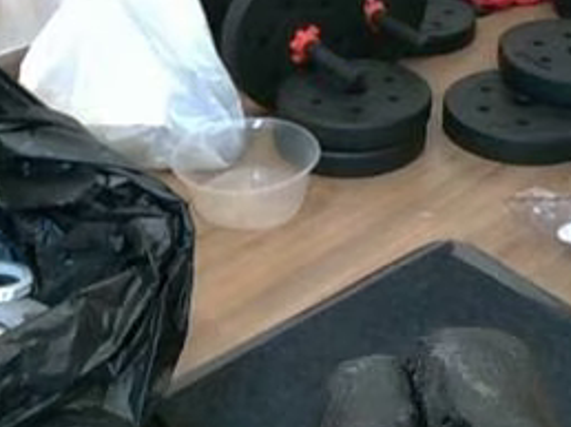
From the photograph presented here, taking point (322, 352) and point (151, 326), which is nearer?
point (151, 326)

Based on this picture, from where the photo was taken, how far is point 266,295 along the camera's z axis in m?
0.929

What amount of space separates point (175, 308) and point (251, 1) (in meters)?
0.558

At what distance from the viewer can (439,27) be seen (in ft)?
4.526

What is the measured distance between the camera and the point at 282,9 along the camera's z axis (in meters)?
1.157

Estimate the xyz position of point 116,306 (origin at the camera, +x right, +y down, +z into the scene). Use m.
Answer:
(-0.118, 0.067, 0.650)

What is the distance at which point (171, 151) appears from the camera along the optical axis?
1.107m

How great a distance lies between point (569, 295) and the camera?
90.0 cm

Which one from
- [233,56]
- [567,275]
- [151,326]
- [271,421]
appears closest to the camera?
[151,326]

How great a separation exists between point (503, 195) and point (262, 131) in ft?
0.996

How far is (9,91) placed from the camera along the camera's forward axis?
0.766 meters

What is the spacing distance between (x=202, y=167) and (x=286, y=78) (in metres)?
0.175

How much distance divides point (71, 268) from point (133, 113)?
0.403m

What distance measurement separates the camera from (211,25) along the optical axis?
1.271 metres

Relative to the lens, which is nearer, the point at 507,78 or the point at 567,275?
the point at 567,275

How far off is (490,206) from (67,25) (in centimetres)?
55.0

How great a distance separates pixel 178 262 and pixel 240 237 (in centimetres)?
33.1

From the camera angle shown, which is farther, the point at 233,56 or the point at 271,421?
the point at 233,56

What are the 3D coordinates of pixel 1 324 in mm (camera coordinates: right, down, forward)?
(-220, 87, 726)

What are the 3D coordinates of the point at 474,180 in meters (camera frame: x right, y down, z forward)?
(0.231, -0.039, 1.081)

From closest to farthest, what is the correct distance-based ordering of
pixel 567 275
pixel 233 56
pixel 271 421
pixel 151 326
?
pixel 151 326 < pixel 271 421 < pixel 567 275 < pixel 233 56

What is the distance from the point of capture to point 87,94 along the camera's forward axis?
3.640 feet

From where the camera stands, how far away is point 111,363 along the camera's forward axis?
643 mm
